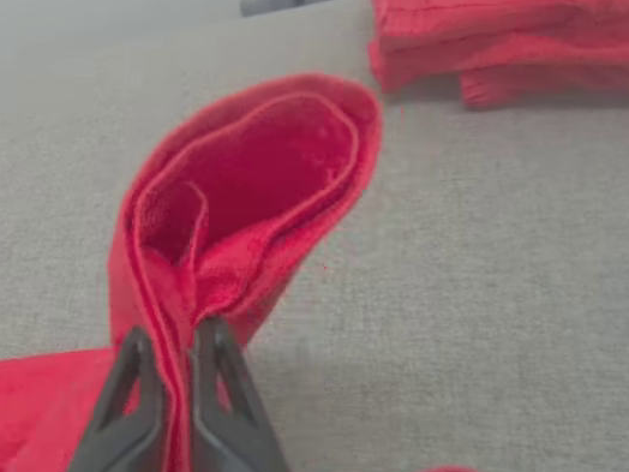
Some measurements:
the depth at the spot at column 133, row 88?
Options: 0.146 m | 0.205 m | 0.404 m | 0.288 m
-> 0.404 m
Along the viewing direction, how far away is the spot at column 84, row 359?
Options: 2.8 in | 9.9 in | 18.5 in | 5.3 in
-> 9.9 in
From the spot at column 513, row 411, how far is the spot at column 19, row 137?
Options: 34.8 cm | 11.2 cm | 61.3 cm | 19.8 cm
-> 34.8 cm
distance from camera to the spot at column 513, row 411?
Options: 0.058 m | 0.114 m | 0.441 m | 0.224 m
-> 0.224 m
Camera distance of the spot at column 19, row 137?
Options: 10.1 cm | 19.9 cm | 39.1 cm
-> 39.1 cm
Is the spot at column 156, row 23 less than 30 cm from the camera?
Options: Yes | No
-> No
